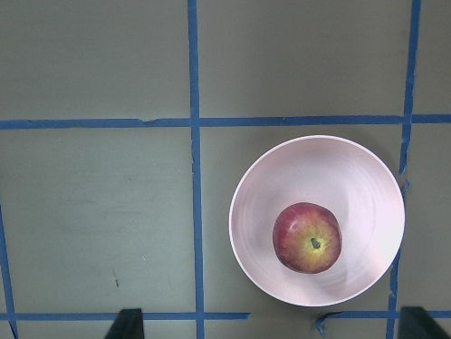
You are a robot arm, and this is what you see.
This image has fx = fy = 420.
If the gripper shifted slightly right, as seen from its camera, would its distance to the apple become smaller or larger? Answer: Smaller.
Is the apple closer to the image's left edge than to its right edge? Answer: No.
